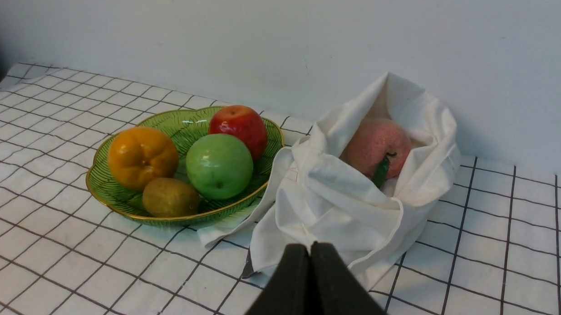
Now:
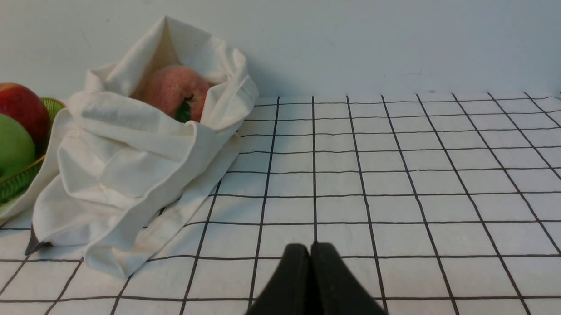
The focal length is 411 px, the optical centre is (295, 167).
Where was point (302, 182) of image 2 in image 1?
[490, 278]
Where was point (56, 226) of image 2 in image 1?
[268, 260]
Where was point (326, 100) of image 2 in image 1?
[530, 176]
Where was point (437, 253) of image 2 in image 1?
out of view
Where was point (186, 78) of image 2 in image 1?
[393, 136]
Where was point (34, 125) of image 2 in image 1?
[256, 147]
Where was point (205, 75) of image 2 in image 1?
[410, 130]
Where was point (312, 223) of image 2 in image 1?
out of view
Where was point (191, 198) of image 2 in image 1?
[379, 264]
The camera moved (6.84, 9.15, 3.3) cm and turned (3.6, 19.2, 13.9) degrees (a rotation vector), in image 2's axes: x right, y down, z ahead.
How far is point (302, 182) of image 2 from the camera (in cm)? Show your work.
Same point in image 1: (490, 278)
Lens distortion: small
Without the rotation = (490, 278) rotated by (-3.6, -19.2, -13.9) degrees = (364, 263)
Parallax in y = 263 - 182 = 81 px
Pixels from centre = 263 - 167 = 96 px
Depth = (focal length · move down - pixels from centre · move ahead) / parallax = (411 · 9.15 - 96 · 3.3) / 81 = (3760.65 - 316.8) / 81 = 3443.85 / 81 = 42.5 cm
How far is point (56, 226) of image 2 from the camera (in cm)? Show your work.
Same point in image 1: (268, 260)
Lens distortion: small
Without the rotation = (268, 260) rotated by (-3.6, -19.2, -13.9) degrees = (150, 317)
Parallax in x = 150 - 56 = 94 px
Pixels from centre = 150 - 295 = -145 px
Depth = (focal length · move right - pixels from centre · move ahead) / parallax = (411 · 6.84 - (-145) · 3.3) / 94 = (2811.24 - (-478.5)) / 94 = 3289.74 / 94 = 35.0 cm
